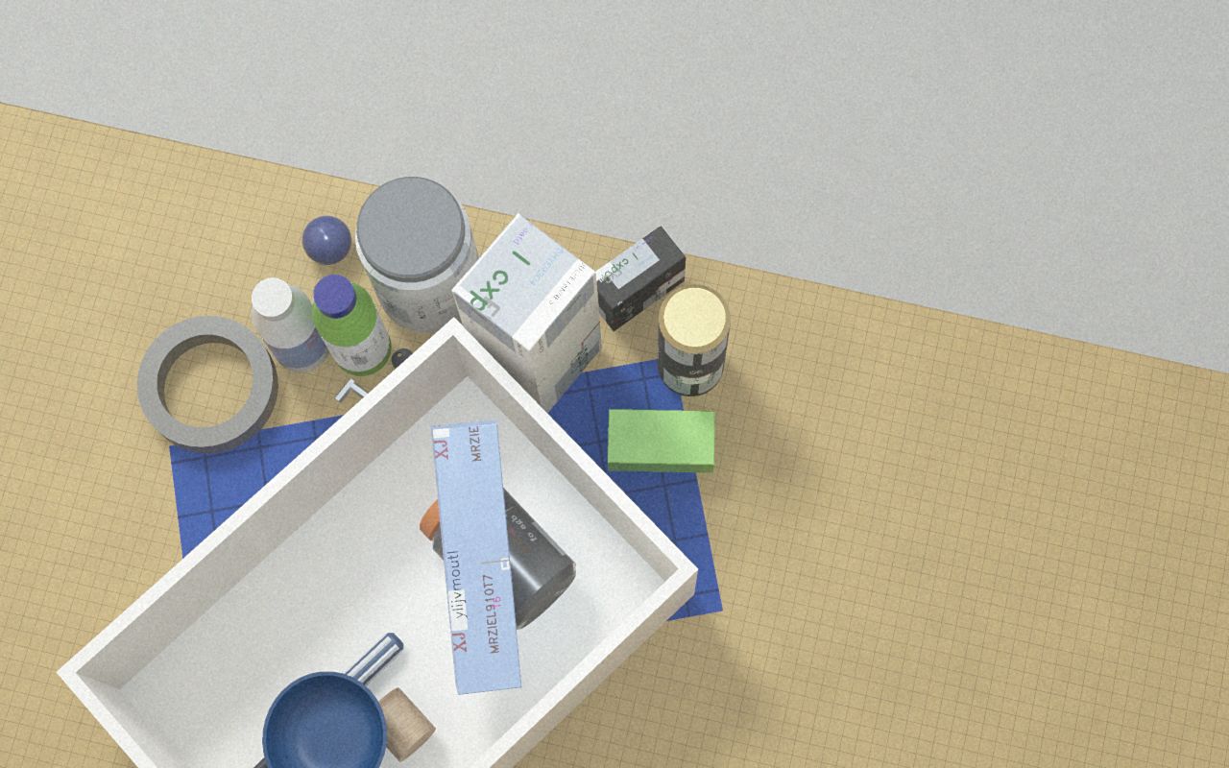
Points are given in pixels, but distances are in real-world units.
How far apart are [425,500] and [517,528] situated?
0.350ft

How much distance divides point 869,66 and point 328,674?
1380 mm

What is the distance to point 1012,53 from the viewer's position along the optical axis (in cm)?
249.5

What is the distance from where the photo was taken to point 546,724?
4.526 feet

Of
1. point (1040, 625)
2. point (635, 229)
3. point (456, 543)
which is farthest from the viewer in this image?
point (635, 229)

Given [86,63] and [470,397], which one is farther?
[86,63]

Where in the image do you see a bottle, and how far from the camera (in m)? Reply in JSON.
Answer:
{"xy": [287, 325], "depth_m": 1.416}

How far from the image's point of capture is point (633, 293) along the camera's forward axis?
146.3cm

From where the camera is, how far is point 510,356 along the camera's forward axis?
1381 mm

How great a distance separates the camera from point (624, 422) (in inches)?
57.79

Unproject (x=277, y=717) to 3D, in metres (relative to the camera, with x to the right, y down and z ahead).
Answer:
(-0.250, 0.248, 1.404)

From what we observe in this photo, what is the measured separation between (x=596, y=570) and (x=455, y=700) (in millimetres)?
147

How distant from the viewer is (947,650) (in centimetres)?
145.0

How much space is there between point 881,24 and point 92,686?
5.033 ft

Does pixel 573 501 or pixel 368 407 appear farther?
pixel 573 501

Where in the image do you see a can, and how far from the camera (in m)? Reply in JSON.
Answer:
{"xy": [692, 339], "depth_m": 1.376}

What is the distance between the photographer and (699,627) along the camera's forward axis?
4.781ft

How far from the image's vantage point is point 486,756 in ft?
4.316

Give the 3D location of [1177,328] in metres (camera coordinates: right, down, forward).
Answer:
(0.714, -0.070, 2.394)
